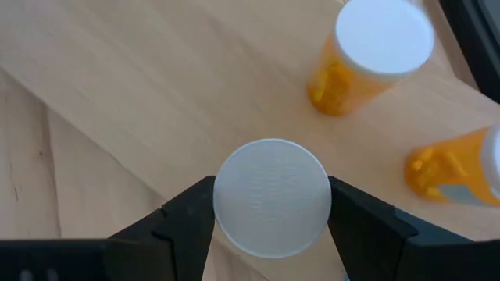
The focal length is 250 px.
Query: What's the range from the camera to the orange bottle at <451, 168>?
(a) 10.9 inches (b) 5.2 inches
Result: b
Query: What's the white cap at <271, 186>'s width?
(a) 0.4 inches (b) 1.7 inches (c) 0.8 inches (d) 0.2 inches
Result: b
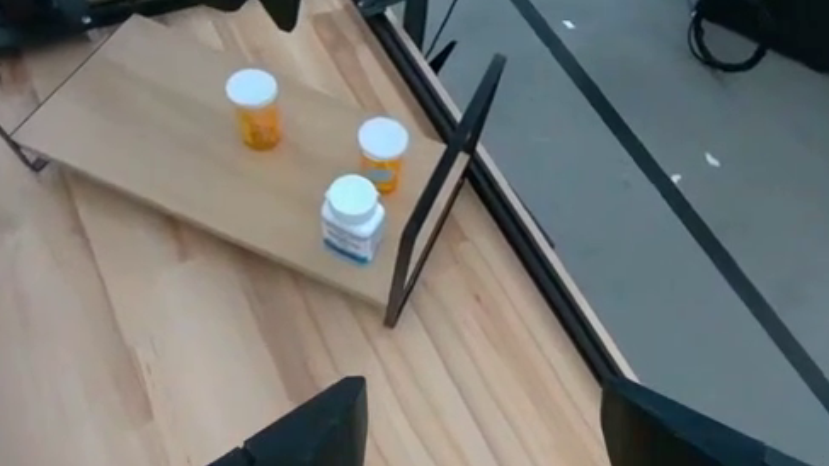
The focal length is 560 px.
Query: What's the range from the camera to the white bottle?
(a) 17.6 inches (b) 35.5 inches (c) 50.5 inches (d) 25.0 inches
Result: a
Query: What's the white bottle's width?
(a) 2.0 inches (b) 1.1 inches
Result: a
